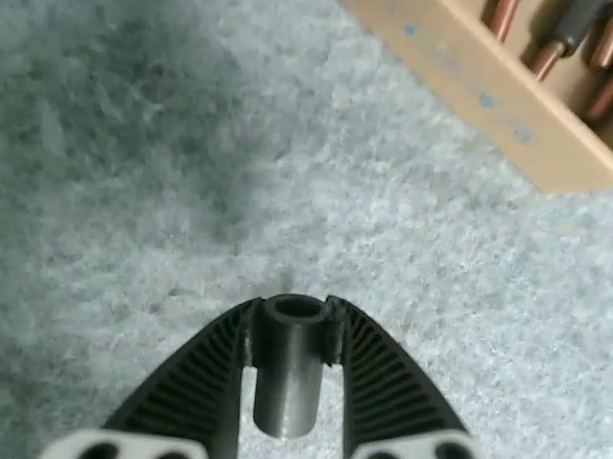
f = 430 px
Compute the depth of the surface at x=125, y=438 in camera coordinates. Measure in cm.
6.9 centimetres
Compute the depth of the surface at x=378, y=348 in camera coordinates. Measure in cm.
10.2 centimetres
Compute the depth of the surface at x=451, y=81 in camera coordinates. Measure in cm.
19.2 centimetres
Compute the depth of the surface at x=198, y=206 in camera coordinates. Measure in cm.
18.7 centimetres
Compute the depth of the surface at x=286, y=221 in camera coordinates. Measure in cm.
19.4 centimetres
Compute the depth of the surface at x=515, y=220 in camera coordinates. Measure in cm.
21.6 centimetres
Give me the depth of the surface at x=534, y=337. Measure in cm.
21.7 centimetres
